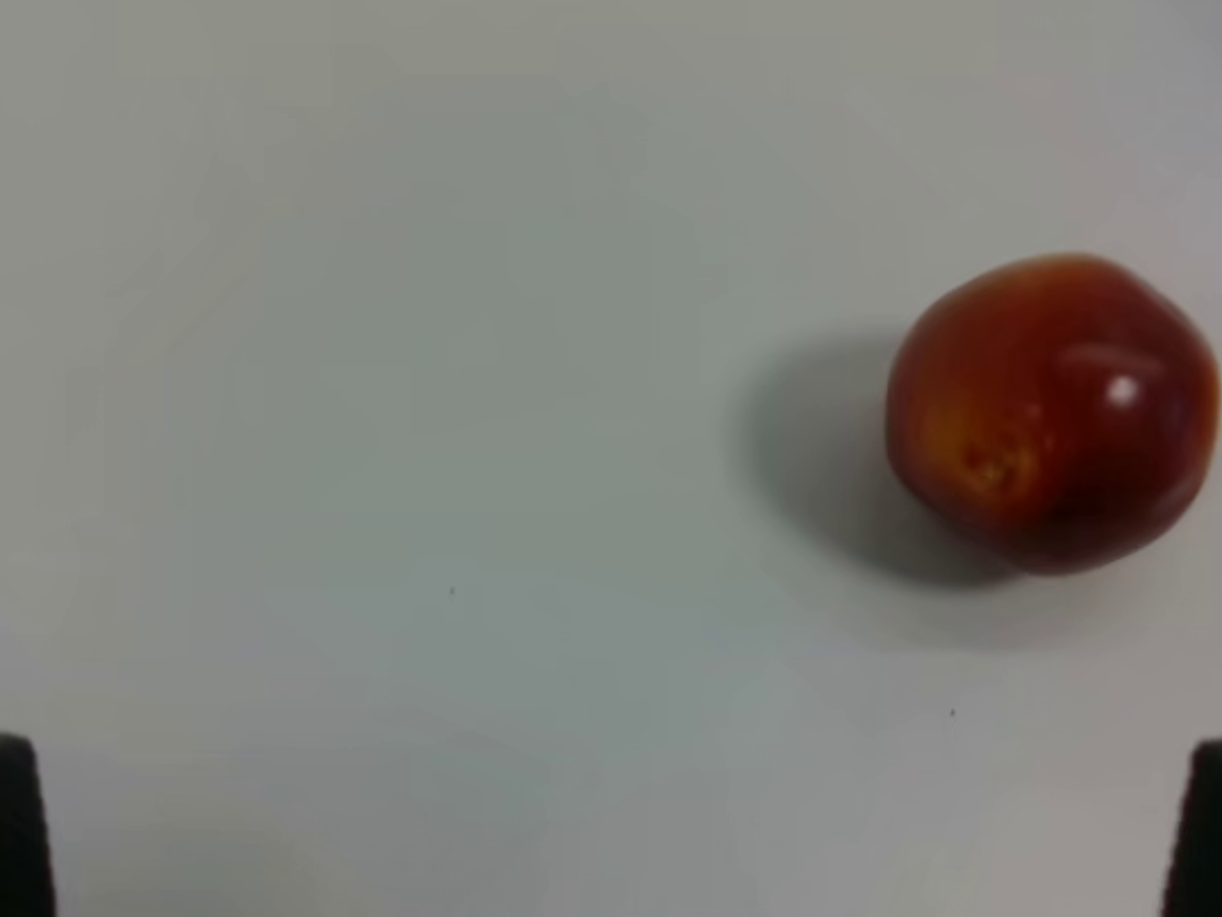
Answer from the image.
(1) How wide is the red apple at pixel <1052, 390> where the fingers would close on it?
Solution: roughly 7 cm
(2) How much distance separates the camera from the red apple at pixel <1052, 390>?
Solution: It's roughly 31 cm from the lens.
